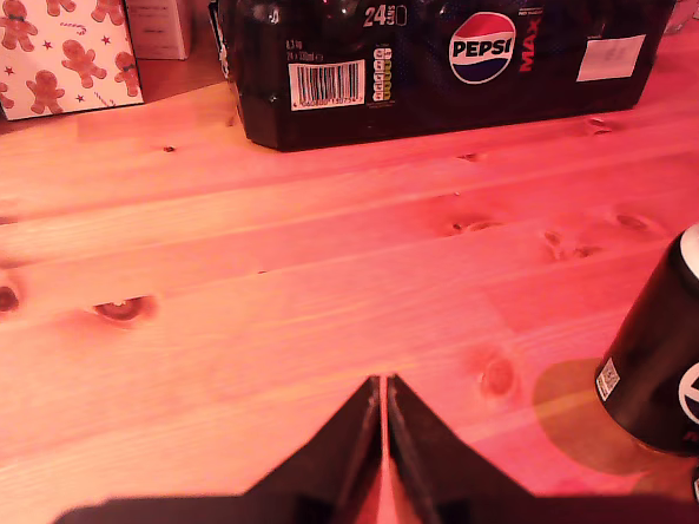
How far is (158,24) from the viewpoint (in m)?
0.537

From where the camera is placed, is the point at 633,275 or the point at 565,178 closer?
the point at 633,275

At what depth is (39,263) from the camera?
1.138ft

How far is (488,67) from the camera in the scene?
0.452m

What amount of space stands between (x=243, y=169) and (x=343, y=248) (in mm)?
121

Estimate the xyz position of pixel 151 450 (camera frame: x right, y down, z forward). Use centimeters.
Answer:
(-9.5, 9.1, 25.9)

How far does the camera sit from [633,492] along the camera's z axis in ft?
0.818

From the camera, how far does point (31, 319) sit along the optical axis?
31.4 cm

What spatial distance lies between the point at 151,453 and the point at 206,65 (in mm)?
423

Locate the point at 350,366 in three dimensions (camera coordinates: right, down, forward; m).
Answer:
(0.001, 0.058, 0.297)

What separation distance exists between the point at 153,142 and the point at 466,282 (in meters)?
0.285

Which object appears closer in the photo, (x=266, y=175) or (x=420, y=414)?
(x=420, y=414)

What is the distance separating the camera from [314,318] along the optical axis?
321 millimetres

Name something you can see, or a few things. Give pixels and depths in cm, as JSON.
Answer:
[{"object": "dark shrink-wrapped multipack", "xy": [452, 57], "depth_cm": 43.7}, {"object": "Pepsi can", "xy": [678, 352], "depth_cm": 22.5}]

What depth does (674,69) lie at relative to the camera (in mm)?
604

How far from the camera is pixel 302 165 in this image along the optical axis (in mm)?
437

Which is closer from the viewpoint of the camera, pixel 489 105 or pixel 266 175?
pixel 266 175

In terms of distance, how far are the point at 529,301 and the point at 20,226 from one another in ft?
1.128
